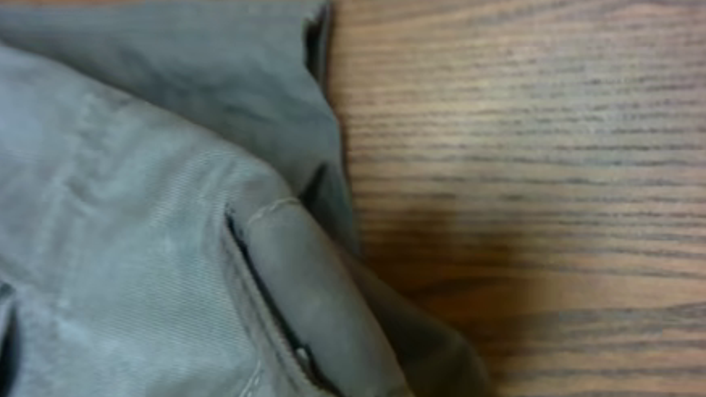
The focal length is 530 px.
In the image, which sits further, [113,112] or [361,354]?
[113,112]

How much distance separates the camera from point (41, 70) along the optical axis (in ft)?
0.660

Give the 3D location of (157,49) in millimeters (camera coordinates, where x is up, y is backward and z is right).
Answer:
(55, -197, -73)

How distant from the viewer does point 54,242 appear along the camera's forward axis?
18.6 cm

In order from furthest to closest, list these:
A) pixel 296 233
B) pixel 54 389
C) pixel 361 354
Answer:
1. pixel 54 389
2. pixel 296 233
3. pixel 361 354

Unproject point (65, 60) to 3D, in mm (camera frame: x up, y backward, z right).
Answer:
(54, -208, -113)

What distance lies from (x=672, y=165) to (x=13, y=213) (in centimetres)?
22.5

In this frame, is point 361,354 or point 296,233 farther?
point 296,233

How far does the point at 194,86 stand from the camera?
19.4cm

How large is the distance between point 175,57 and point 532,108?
0.417ft

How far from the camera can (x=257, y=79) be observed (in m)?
0.185

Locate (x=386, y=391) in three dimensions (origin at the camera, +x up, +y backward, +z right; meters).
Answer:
(-0.033, -0.087, 0.006)

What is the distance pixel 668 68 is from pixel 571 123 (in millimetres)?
30

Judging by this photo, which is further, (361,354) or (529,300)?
(529,300)

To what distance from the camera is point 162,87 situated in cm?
19.8

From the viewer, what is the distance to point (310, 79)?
18.1cm

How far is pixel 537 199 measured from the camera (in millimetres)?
163

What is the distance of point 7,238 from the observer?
0.195m

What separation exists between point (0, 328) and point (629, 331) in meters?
0.216

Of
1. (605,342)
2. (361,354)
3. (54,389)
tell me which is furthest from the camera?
(54,389)

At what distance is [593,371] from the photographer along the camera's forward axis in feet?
0.513

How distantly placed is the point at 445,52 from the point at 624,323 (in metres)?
0.100

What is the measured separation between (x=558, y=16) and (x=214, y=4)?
4.67 inches
